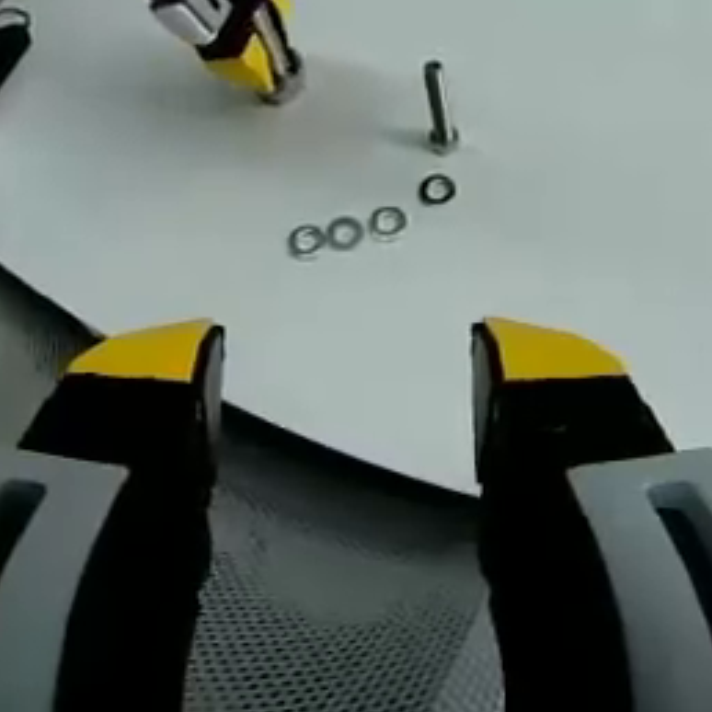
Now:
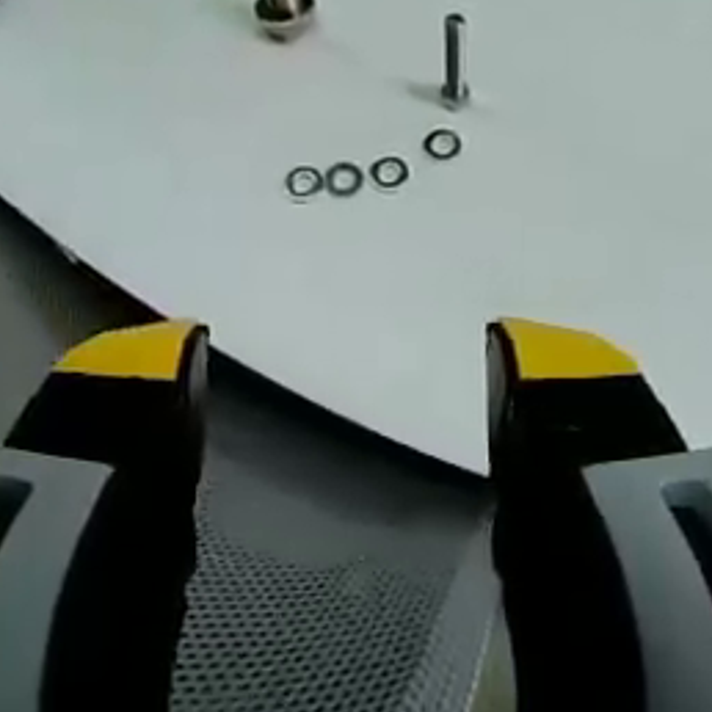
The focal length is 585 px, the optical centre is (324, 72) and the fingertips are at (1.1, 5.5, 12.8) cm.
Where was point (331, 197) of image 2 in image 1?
[334, 252]
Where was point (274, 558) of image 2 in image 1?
[289, 597]
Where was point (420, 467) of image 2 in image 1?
[433, 504]
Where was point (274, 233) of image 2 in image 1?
[283, 293]
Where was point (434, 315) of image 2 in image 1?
[436, 356]
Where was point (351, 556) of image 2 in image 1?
[368, 594]
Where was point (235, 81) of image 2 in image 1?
[232, 150]
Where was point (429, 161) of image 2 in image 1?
[425, 207]
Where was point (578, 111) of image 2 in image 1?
[566, 139]
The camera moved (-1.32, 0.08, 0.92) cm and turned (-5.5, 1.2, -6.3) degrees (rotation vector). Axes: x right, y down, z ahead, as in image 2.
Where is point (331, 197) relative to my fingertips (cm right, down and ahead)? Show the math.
In image 1: (334, 252)
Lens distortion: small
Corrected for the turn = (334, 252) rotated by (5.5, -1.2, 6.3) degrees = (305, 192)
Parallax in x = 305 - 331 = -26 px
Pixels from centre = 305 - 324 = -19 px
Depth = (focal length * move right - pixels from centre * move ahead) / parallax = (585 * (-1.32) - (-19) * 0.92) / (-26) = (-772.2 - (-17.48)) / (-26) = -754.72 / (-26) = 29.0 cm
Right of the camera = (x - centre x) * depth / focal length = (331 - 324) * 29.0 / 585 = 0.3 cm
Down from the camera = (y - centre y) * depth / focal length = (197 - 72) * 29.0 / 585 = 6.2 cm
Offset = (right, down, depth) - fingertips = (0.3, 6.2, 29.0) - (1.1, 5.5, 12.8) = (-0.8, 0.7, 16.2) cm
Would the fingertips close on that exact spot? no
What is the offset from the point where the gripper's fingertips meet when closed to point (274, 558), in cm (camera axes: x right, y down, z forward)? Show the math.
In image 1: (289, 597)
Lens distortion: too large to triangulate
Depth by eye ~ 17.1 cm
Right of the camera ~ -2.0 cm
Down from the camera ~ 19.3 cm
Offset = (right, down, depth) - fingertips = (-2.0, 19.3, 17.1) - (1.1, 5.5, 12.8) = (-3.1, 13.8, 4.3) cm
Would the fingertips close on that exact spot? no
